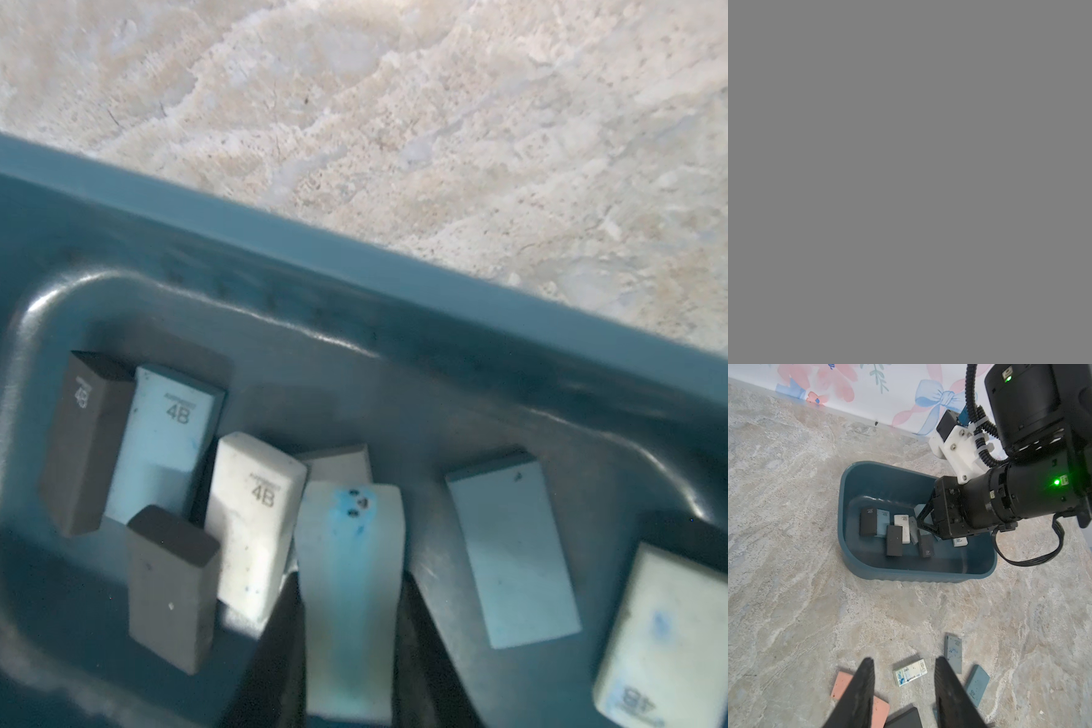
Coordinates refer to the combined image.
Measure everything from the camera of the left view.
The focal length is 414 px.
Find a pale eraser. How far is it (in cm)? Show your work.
Position in the image: (349, 636)
Endpoints: (302, 600), (397, 605)
Apparent size = √((397 − 302)² + (605 − 600)²) = 95 px
True size ≈ 1.9 cm
Depth = focal length × true size / apparent size = 414 × 1.9 / 95 = 8.3 cm
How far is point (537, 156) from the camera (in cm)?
11.4
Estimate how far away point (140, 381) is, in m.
0.118
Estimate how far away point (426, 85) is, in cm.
11.6
